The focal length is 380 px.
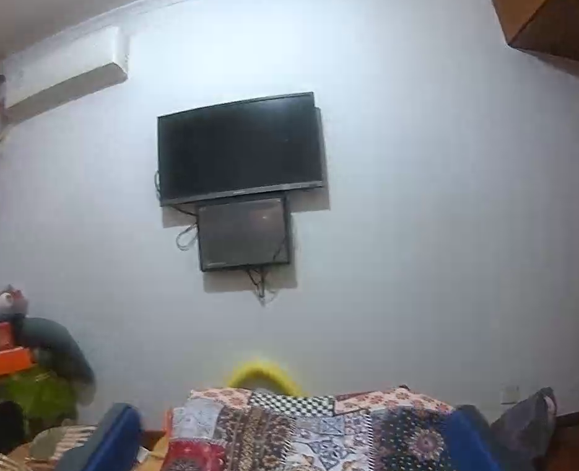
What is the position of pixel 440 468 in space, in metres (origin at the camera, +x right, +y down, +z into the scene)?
(0.339, 0.495, 0.678)

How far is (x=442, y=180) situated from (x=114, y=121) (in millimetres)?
1634

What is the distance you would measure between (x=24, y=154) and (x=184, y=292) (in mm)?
1370

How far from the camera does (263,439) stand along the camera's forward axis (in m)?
0.810

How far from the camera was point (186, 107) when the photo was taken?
1.769 meters

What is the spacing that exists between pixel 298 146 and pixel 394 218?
0.515 meters

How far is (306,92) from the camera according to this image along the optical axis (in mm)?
1638

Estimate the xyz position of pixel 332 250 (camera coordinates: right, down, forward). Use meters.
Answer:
(0.187, 0.062, 1.657)

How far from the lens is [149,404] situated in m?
1.692

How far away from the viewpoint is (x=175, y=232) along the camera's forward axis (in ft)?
5.686

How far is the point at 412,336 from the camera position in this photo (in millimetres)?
1603

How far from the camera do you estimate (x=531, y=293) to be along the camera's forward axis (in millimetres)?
1554

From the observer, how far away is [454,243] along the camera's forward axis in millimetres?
1606

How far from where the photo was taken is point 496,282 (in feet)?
5.172

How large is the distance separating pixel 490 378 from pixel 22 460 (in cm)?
201.2

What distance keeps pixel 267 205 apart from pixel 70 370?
1.268 m

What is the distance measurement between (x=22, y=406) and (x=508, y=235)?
2.381 metres

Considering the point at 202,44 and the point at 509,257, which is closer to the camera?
the point at 509,257

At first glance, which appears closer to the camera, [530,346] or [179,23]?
[530,346]

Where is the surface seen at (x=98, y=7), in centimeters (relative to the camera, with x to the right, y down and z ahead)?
(-112.3, -144.2, 181.2)

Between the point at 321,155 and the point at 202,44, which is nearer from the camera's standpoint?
the point at 321,155
